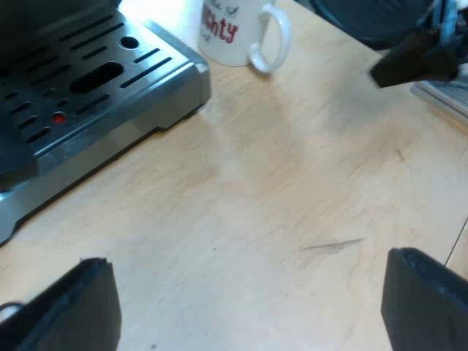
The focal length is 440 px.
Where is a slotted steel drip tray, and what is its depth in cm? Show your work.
Location: (90, 85)
Endpoints: (26, 41), (108, 160)
Size in pixels = √((108 − 26)² + (160 − 41)²) = 145 px
Actual size ≈ 13.1 cm
Distance = focal length × actual size / size in pixels = 440 × 13.1 / 145 = 39.8 cm
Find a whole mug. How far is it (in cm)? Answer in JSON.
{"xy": [232, 29], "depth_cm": 48.8}
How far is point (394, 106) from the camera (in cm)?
55.3
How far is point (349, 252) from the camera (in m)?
0.412
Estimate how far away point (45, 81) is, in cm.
37.8
